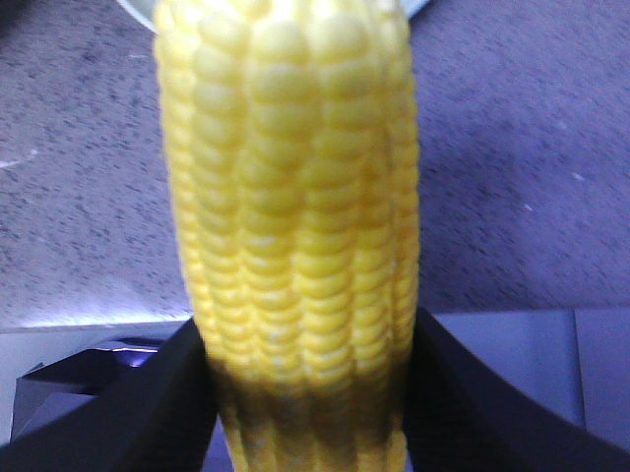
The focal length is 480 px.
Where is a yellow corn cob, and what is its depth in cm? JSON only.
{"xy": [287, 100], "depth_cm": 6.6}
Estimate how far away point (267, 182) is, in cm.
7.1
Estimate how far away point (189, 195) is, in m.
0.08
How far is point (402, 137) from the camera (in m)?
0.08
